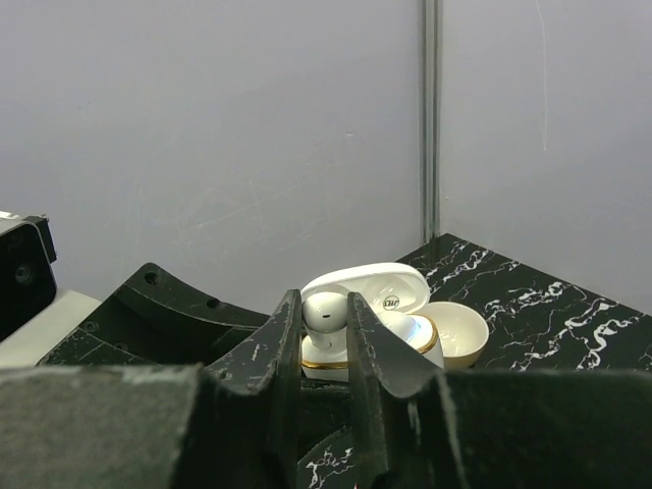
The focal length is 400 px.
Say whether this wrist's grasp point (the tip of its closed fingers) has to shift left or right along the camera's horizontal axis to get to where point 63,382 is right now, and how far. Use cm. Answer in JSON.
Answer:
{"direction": "left", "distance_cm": 2.1}

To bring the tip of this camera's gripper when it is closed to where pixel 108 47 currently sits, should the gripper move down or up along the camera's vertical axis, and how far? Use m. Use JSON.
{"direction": "up", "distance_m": 0.258}

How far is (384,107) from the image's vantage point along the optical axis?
734 mm

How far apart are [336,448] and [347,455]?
0.058ft

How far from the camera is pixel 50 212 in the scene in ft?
1.615

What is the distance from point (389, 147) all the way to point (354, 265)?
0.248 meters

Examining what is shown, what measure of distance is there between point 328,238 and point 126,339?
0.600 meters

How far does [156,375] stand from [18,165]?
55.7 centimetres

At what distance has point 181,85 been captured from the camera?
0.527 meters

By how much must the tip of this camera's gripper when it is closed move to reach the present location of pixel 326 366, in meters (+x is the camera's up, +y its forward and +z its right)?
(-0.025, 0.003, 0.000)

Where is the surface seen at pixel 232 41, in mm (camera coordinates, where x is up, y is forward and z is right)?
(285, 544, -134)

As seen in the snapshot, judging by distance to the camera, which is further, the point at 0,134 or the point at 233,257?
the point at 233,257

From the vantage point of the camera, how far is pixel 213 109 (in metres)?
0.561

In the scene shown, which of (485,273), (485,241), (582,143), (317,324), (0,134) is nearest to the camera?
(317,324)

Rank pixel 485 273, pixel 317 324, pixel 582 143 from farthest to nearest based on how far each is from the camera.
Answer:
1. pixel 485 273
2. pixel 582 143
3. pixel 317 324

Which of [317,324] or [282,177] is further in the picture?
[282,177]

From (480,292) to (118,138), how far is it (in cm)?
62.3

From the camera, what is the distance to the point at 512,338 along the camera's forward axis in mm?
617

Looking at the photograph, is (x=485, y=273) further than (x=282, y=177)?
Yes

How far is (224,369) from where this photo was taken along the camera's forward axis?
0.260ft

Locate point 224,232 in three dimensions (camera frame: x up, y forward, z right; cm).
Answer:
(2.6, 63.9, -16.9)

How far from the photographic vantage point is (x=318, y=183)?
71.1 cm

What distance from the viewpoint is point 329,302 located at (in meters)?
0.143

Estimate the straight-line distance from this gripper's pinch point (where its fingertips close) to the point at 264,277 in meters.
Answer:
0.577

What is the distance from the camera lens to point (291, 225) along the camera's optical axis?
70.9 centimetres

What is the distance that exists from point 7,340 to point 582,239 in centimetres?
75.1

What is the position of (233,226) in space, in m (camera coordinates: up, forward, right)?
(0.036, 0.645, -0.155)
